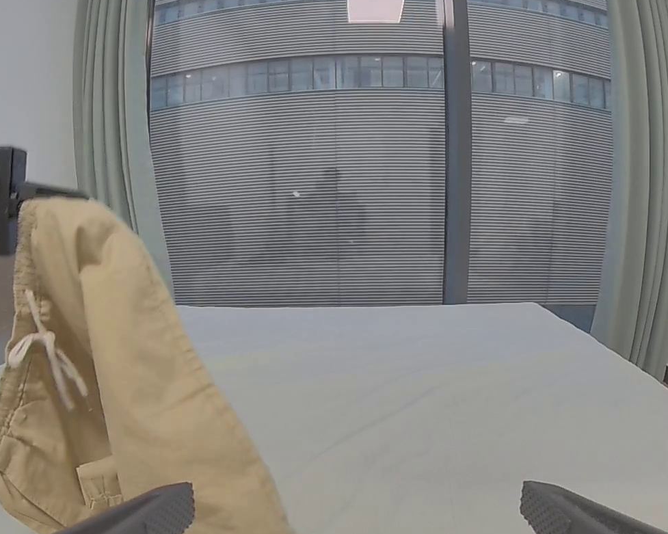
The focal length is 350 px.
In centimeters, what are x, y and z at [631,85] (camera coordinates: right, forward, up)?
(124.3, 114.4, 81.8)

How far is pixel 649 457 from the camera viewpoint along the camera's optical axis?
405 millimetres

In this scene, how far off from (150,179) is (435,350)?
1.342m

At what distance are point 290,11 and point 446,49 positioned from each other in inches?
28.37

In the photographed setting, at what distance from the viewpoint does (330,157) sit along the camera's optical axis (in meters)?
1.552

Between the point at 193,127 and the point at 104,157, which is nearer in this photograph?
the point at 104,157

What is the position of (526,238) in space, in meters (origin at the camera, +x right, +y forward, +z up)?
(0.836, 1.433, 0.141)

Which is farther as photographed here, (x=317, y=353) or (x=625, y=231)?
(x=625, y=231)

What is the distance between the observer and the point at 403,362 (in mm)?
875

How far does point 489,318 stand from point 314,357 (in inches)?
26.66

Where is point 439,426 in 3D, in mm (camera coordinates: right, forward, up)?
(193, 588, -288)

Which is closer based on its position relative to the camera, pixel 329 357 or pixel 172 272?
pixel 329 357

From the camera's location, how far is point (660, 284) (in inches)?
48.28

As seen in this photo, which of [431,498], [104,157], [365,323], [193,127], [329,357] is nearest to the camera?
[431,498]

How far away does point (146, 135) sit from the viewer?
4.672 feet

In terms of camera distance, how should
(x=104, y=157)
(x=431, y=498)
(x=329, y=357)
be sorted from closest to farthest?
1. (x=431, y=498)
2. (x=329, y=357)
3. (x=104, y=157)

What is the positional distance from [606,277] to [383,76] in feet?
4.379

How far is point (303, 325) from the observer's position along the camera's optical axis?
1212 mm

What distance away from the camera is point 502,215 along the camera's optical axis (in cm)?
143.0

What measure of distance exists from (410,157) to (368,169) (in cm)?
19.5

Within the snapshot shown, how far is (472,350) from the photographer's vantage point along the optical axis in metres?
0.924

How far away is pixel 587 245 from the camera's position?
1408 mm

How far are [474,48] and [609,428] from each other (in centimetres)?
150.3
